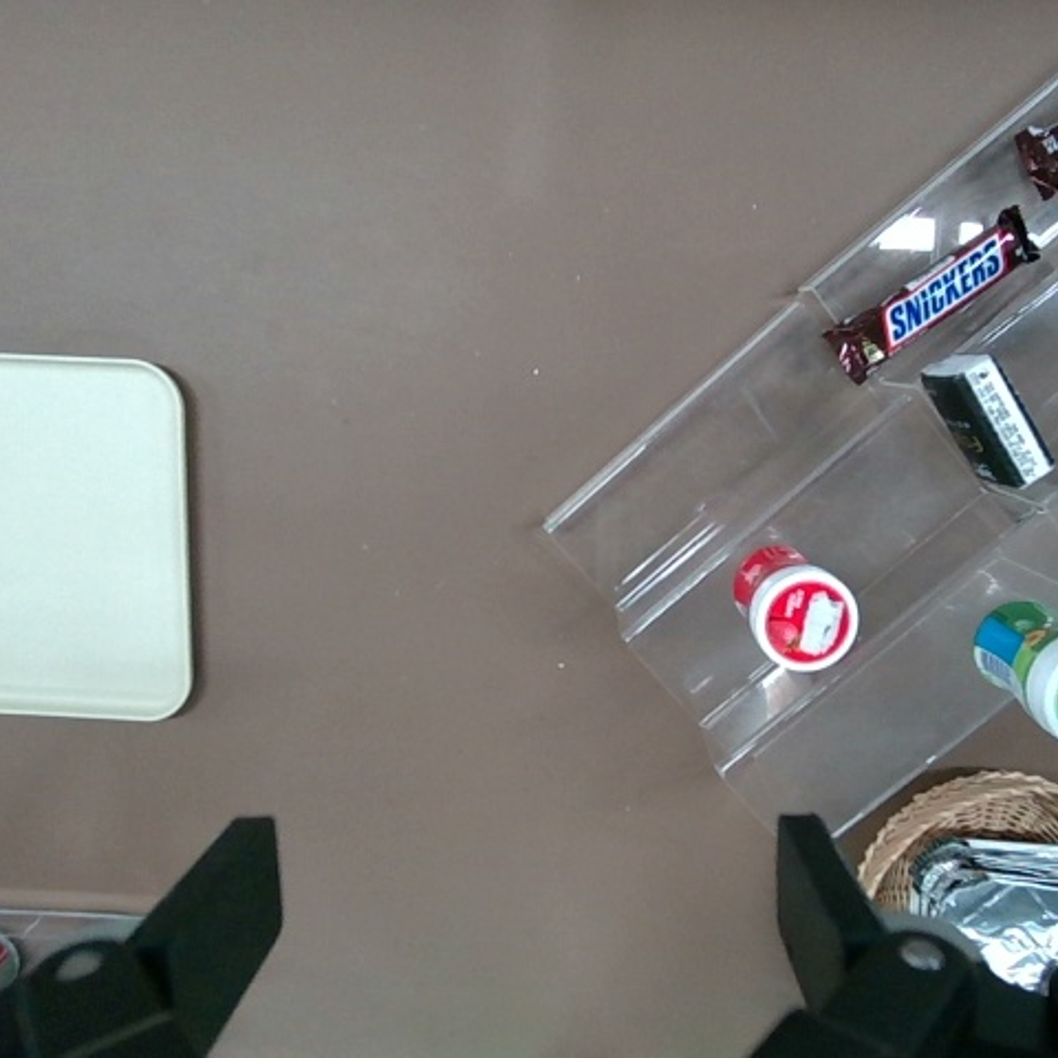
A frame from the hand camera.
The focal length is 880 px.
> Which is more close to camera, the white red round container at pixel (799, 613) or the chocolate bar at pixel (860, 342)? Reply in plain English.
The white red round container is nearer the lens.
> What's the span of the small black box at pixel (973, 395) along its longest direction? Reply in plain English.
Around 7.5 centimeters long.
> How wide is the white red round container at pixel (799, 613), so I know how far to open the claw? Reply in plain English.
I'd put it at 4.5 centimeters.
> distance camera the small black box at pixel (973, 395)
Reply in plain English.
Approximately 43.4 centimeters.
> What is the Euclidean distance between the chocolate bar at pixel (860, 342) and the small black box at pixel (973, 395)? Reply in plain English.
About 10.4 centimeters apart.
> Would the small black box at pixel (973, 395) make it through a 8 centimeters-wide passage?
yep
